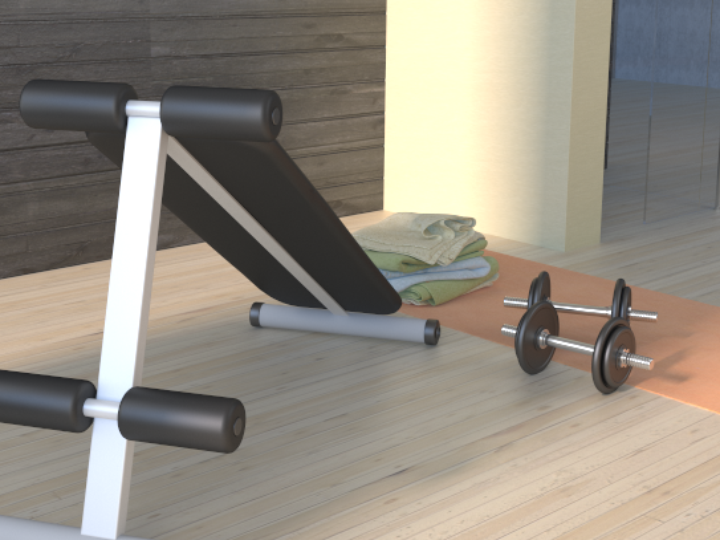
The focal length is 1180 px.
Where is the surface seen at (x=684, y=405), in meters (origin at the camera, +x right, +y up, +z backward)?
(0.71, -0.30, -2.60)

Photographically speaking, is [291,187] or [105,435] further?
[291,187]

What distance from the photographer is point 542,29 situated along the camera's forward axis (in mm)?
3845

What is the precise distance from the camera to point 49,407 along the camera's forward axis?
1835 millimetres

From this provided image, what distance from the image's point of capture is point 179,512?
2.09 m

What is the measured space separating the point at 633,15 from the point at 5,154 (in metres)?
2.64

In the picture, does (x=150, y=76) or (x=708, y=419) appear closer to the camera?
(x=708, y=419)

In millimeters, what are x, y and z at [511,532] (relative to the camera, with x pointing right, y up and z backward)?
(256, -443, -2026)

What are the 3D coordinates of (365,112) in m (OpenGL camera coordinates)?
(0.02, 0.59, -4.40)

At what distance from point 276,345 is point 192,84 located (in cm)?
124

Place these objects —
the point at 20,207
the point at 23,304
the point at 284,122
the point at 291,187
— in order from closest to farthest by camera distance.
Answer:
1. the point at 291,187
2. the point at 23,304
3. the point at 20,207
4. the point at 284,122

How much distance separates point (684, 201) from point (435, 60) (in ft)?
3.61

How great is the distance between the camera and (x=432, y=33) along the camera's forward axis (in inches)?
166

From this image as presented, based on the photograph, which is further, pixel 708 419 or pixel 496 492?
pixel 708 419

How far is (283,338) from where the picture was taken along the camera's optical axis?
3018mm

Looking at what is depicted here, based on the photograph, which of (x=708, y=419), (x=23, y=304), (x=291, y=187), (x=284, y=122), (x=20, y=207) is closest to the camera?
(x=291, y=187)

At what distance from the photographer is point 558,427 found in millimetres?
2471

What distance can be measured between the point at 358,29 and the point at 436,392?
6.58 feet

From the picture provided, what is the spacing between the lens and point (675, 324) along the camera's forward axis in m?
3.16

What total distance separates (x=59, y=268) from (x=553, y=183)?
1.63 metres

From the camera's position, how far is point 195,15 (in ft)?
12.5

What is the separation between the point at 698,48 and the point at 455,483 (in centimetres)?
266

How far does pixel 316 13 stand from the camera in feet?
13.6
